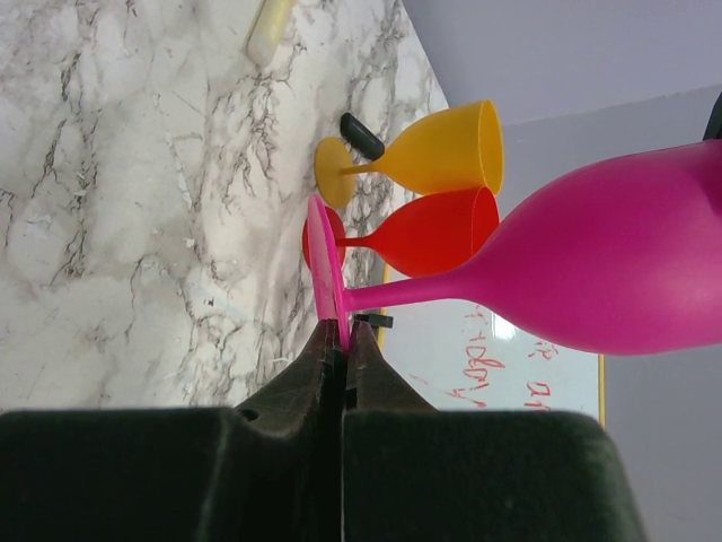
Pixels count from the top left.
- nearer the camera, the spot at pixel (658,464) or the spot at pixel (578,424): spot at pixel (578,424)
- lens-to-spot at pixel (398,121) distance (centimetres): 61
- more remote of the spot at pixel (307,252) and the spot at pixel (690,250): spot at pixel (307,252)
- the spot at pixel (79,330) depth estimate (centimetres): 24
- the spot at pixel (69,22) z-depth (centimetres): 24
